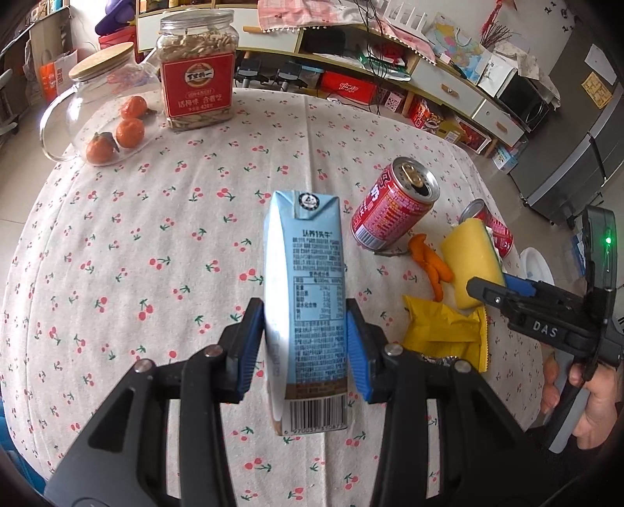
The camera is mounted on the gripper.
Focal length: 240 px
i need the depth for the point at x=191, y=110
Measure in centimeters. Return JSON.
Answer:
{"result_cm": 22.9}
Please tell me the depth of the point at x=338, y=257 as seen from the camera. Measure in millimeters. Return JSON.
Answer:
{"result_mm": 109}
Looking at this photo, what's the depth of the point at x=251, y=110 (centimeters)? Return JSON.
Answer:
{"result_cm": 29.0}
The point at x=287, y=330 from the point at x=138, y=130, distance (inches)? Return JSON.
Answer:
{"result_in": 11.1}
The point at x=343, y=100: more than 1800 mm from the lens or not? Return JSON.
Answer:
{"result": false}
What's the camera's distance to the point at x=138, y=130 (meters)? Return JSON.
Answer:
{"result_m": 0.213}
